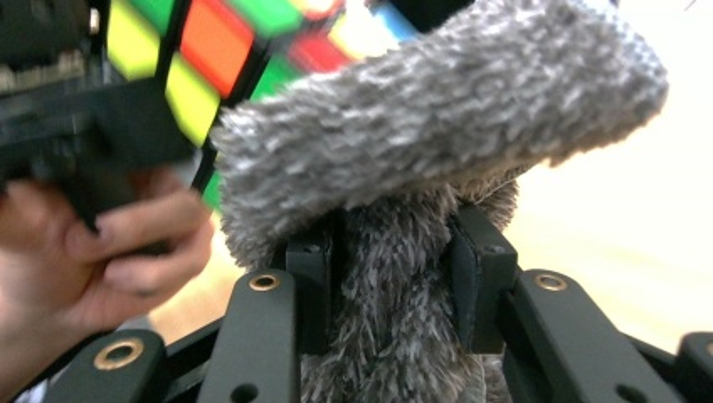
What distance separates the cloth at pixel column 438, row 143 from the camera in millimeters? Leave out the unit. 64
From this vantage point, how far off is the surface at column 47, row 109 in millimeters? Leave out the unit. 113
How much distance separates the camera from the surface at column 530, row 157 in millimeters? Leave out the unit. 66
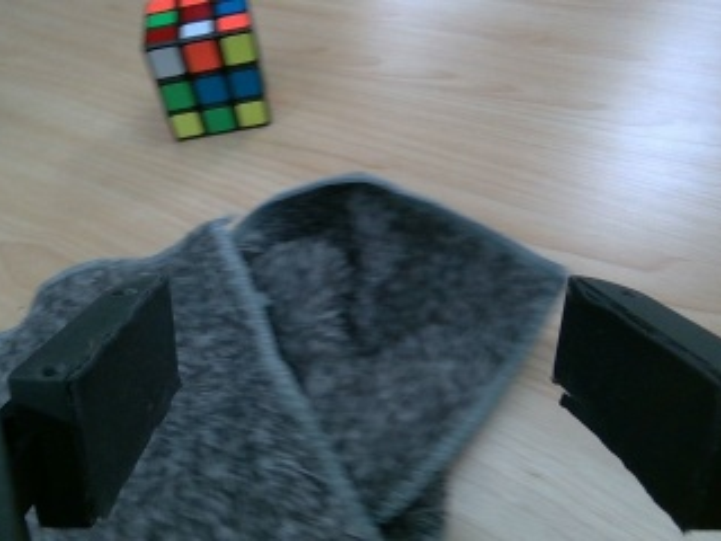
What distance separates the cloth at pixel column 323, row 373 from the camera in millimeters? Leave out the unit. 176
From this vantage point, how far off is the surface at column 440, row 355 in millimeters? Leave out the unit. 178
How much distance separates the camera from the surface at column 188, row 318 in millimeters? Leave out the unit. 189
